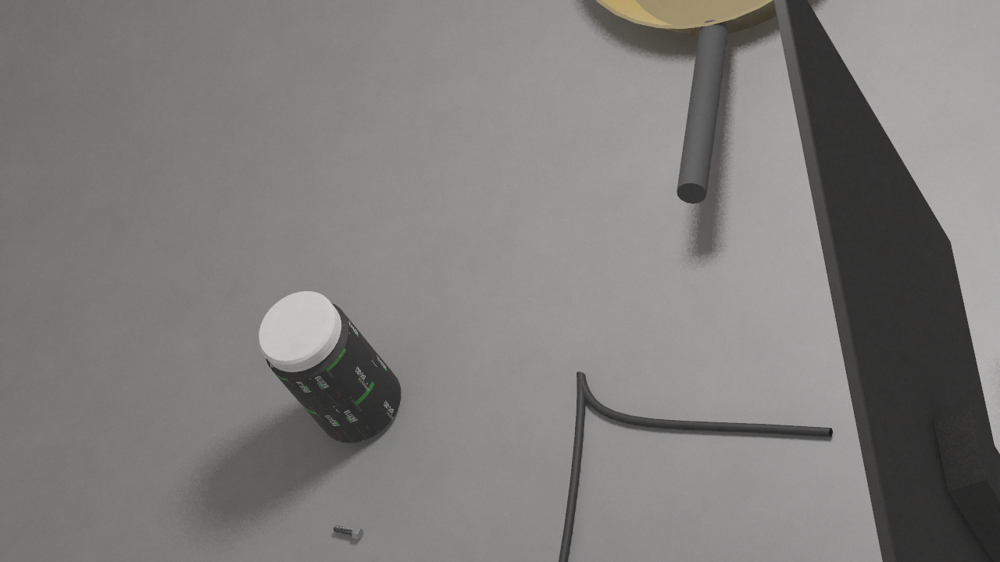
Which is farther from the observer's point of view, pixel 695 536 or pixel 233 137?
pixel 233 137

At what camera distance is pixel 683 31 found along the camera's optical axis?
3.30 m

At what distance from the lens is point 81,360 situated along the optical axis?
11.154 feet

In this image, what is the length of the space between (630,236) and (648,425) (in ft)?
0.57

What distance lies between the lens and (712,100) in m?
3.21

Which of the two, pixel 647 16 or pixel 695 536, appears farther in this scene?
pixel 647 16

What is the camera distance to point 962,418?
8.875 ft

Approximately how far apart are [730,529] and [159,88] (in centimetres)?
71.1

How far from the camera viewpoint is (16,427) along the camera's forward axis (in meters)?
3.39

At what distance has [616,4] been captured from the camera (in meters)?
3.33

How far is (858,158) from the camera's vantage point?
9.090ft

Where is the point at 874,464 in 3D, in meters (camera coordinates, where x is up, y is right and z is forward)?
(-0.106, 0.217, 2.503)

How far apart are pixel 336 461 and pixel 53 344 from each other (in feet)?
0.99

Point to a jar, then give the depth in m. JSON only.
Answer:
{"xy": [329, 367], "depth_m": 3.164}

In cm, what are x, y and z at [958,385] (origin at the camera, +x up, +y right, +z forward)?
(-6.9, 30.3, 285.4)

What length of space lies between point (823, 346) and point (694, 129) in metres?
0.20

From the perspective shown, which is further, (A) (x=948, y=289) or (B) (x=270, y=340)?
(B) (x=270, y=340)

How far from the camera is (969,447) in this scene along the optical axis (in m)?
2.69
